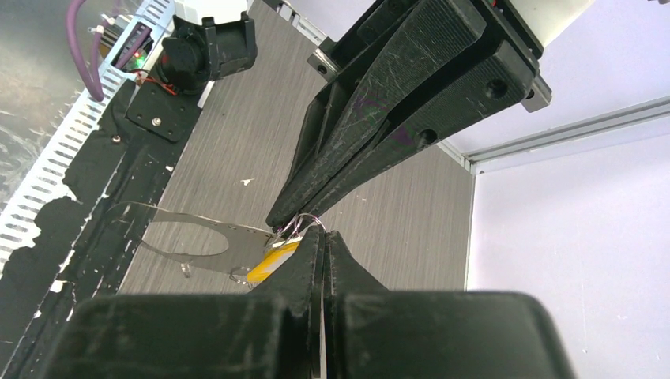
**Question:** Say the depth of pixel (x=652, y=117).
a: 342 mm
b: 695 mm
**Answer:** b

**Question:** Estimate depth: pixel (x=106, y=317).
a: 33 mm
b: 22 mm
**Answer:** a

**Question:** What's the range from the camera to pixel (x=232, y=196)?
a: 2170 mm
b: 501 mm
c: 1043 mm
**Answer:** b

